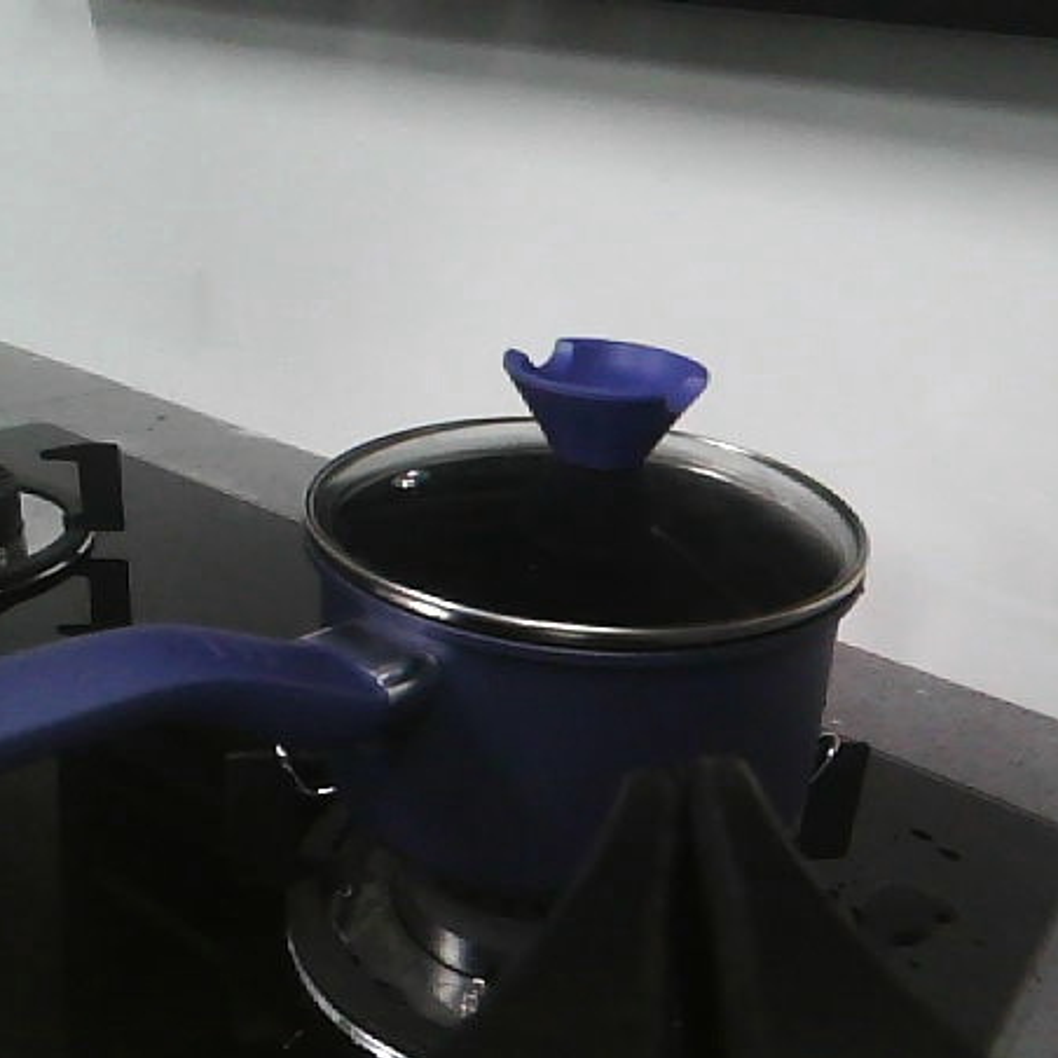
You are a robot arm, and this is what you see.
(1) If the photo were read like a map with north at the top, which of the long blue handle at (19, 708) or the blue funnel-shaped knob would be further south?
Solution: The long blue handle
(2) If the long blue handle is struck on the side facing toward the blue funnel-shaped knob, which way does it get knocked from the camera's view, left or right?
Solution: Left
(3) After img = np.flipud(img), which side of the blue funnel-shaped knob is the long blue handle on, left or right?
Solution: Left
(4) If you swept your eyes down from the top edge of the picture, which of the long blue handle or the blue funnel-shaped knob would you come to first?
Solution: The blue funnel-shaped knob
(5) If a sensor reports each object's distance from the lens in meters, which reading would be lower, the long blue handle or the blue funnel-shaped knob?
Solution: The long blue handle
